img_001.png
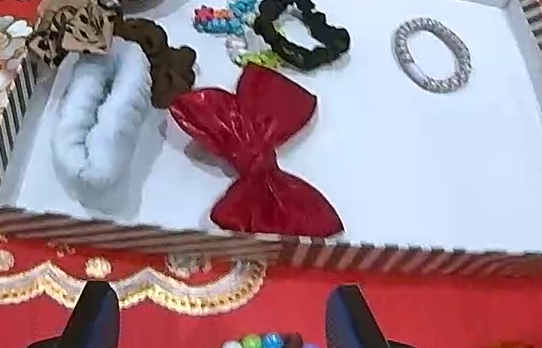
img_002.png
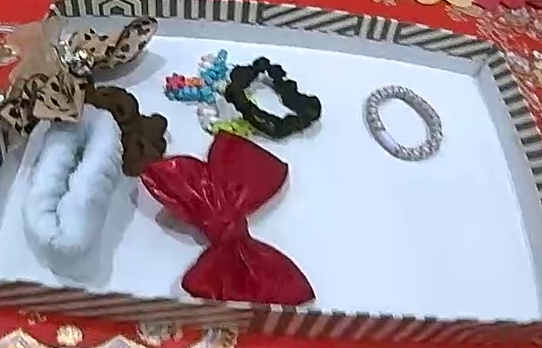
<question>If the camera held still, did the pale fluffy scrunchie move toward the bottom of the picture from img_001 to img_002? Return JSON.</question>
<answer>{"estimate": "yes"}</answer>
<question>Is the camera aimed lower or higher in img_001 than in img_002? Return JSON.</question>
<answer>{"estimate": "lower"}</answer>
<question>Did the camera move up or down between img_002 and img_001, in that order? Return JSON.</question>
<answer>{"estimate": "down"}</answer>
